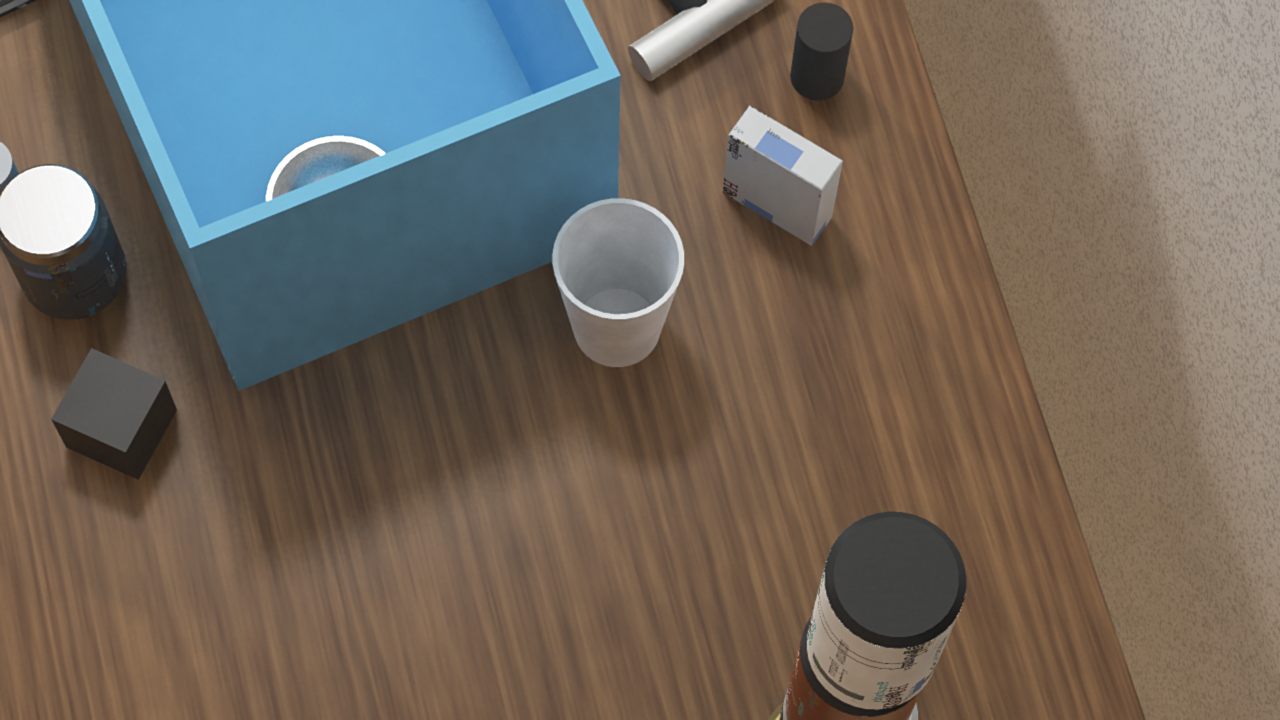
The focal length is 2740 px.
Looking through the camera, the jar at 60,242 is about 1.6 meters away.
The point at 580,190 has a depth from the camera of 1.7 meters.
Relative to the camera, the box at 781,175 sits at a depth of 1.7 meters.
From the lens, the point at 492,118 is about 1.5 meters away.
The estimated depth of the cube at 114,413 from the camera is 1.7 meters.
